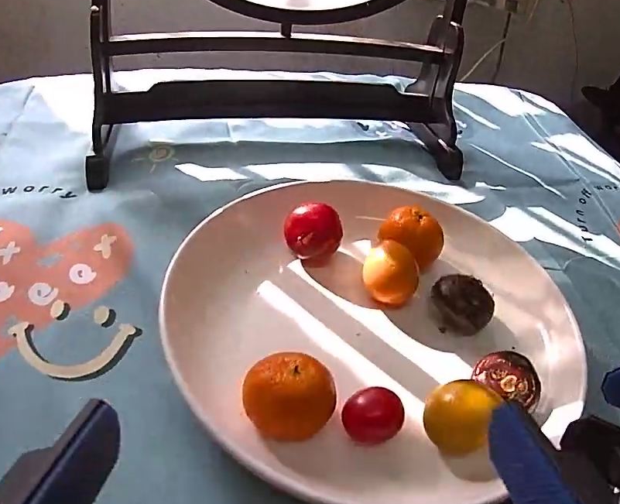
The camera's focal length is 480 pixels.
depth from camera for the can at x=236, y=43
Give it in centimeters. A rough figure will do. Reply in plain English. I can't answer that: there isn't a can in the photo.
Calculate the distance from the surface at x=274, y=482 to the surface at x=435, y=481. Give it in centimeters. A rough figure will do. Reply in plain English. 9 cm or so.
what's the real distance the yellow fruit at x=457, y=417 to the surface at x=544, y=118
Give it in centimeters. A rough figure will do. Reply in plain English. Around 56 cm, point to point.
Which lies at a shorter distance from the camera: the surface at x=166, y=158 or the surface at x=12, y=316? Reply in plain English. The surface at x=12, y=316 sits closer.
